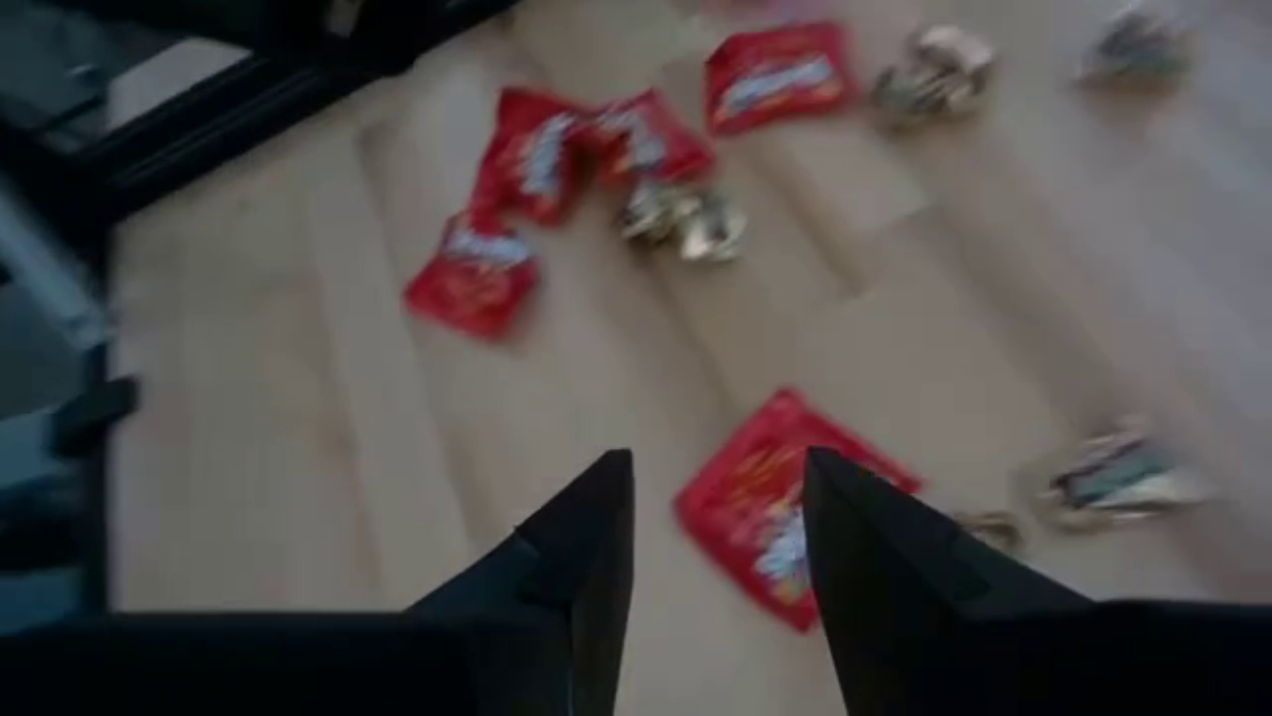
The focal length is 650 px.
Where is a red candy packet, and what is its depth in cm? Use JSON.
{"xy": [479, 277], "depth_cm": 34.7}
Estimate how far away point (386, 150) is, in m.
0.431
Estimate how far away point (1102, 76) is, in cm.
31.5
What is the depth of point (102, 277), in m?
0.447
